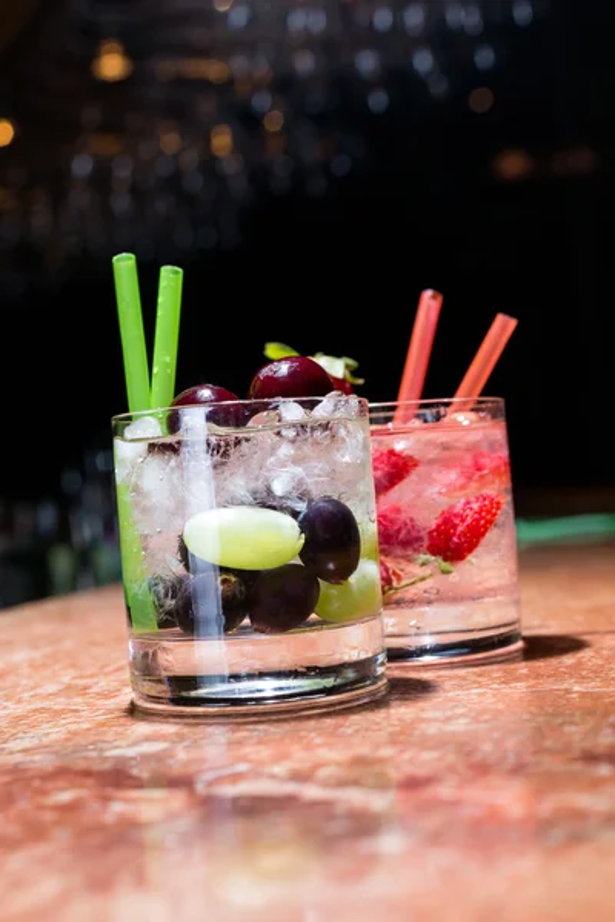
**For a two-finger grasp, how wide is the grape located at column 243, row 537? Answer in cm.**
1.8

**For a two-finger grasp, how wide is the pink straw located at column 418, row 352? Answer in cm.**
0.8

**For a two-finger grasp, how wide is the glass with grapes located at column 251, row 555? Answer in cm.**
7.3

**For a two-finger grasp, how wide is the green straw located at column 131, row 332? Answer in cm.**
0.7

